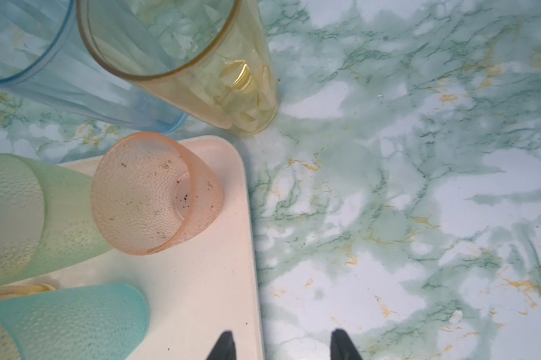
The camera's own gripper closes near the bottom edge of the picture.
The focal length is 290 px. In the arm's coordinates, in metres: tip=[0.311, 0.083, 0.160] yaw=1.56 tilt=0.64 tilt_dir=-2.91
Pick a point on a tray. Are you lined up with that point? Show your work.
Tray: pixel (192, 279)
Going straight down, the gripper lands at: (309, 273)
Offset right in the picture: about -0.102 m
Offset up in the picture: about -0.007 m
Picture right, in the arm's axes = (cos(yaw), sin(yaw)) = (cos(1.56), sin(1.56)) = (0.011, 1.000)
Picture up, in the arm's axes = (-sin(yaw), cos(yaw)) = (-1.000, 0.011)
Move = offset right * picture right + offset up * picture up = -0.102 * (0.011, 1.000) + (-0.007) * (-1.000, 0.011) = (0.006, -0.102) m
New position = tip + move = (0.311, 0.083) + (0.006, -0.102) = (0.317, -0.019) m
Length of the move = sqrt(0.006^2 + (-0.102)^2) = 0.102 m
Lined up (within 0.02 m)? 0.102 >= 0.02, so no
